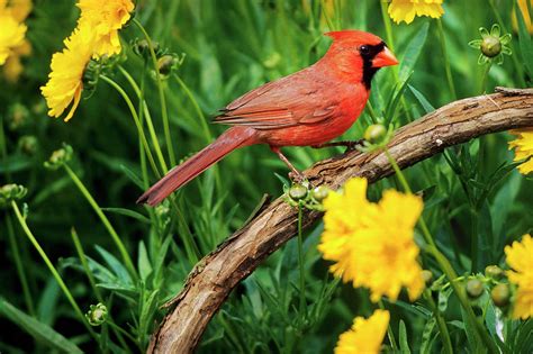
**Question:** Report the depth value at the red bird.
[1] 16.0 centimetres
[2] 109.5 centimetres
[3] 57.7 centimetres
[4] 30.4 centimetres
**Answer:** [2]

**Question:** How much distance separates the camera from the yellow bloom cluster at (x=373, y=241)?
[1] 89.1 centimetres
[2] 46.2 centimetres
[3] 171.8 centimetres
**Answer:** [1]

**Question:** I'm wondering how far the red bird at (x=292, y=107) is from the spot at pixel (x=359, y=152).
[1] 1.3 centimetres
[2] 6.0 centimetres
[3] 0.6 centimetres
[4] 2.8 centimetres
**Answer:** [2]

**Question:** The spot at pixel (x=297, y=106) — depth?
[1] 64.7 centimetres
[2] 109.3 centimetres
**Answer:** [2]

**Question:** How far is the spot at pixel (x=359, y=152) from me, looking through this camera?
[1] 108.8 centimetres
[2] 195.7 centimetres
**Answer:** [1]

**Question:** how far the yellow bloom cluster at (x=373, y=241) from the spot at pixel (x=297, y=106)
[1] 8.5 centimetres
[2] 22.5 centimetres
[3] 13.9 centimetres
[4] 5.2 centimetres
**Answer:** [2]

**Question:** How far does the spot at pixel (x=357, y=215) lie from the point of view of this shot?
[1] 90.4 centimetres
[2] 207.9 centimetres
[3] 315.4 centimetres
[4] 137.1 centimetres
**Answer:** [1]

**Question:** How far apart, point to point, are the spot at pixel (x=357, y=215) and the spot at pixel (x=243, y=112)?
[1] 22.3 centimetres
[2] 14.4 centimetres
**Answer:** [1]

